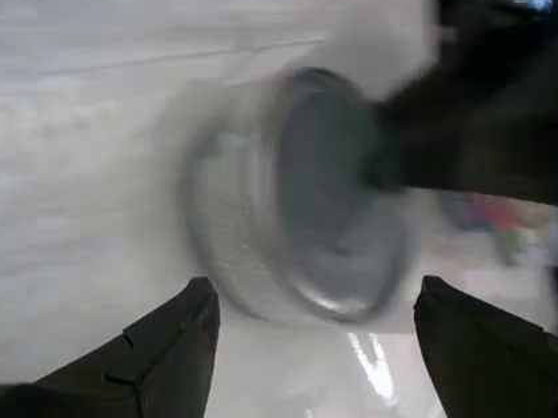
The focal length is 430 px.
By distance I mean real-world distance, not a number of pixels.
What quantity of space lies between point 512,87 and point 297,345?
12.0 centimetres

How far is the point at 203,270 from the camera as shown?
0.454 feet

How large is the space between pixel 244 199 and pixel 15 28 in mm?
74

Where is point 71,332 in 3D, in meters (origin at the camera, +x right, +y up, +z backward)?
(-0.052, -0.031, -0.107)

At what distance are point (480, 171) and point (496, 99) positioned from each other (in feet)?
0.082

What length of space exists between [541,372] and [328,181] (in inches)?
3.72

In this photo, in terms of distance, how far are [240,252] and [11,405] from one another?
0.320ft

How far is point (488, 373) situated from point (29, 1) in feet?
0.445

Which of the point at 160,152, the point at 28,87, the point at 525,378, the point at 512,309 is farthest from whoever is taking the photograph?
the point at 512,309

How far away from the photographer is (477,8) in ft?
0.592

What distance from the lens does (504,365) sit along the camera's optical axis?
0.226 feet

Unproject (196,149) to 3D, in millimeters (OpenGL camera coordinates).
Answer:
(-27, 19, -144)

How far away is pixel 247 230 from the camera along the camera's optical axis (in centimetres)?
13.0

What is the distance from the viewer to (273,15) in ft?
0.602

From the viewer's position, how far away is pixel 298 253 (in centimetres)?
13.1

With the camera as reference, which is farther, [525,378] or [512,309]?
[512,309]

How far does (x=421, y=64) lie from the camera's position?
0.286 meters

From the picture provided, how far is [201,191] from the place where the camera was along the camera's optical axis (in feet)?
0.465

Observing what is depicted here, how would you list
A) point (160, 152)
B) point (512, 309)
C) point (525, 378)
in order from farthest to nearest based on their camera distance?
point (512, 309) → point (160, 152) → point (525, 378)

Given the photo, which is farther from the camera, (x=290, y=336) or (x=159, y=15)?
(x=290, y=336)

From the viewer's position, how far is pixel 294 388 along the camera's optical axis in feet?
0.522

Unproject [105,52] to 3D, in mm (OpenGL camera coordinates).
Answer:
(-50, 45, -126)

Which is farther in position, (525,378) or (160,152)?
(160,152)
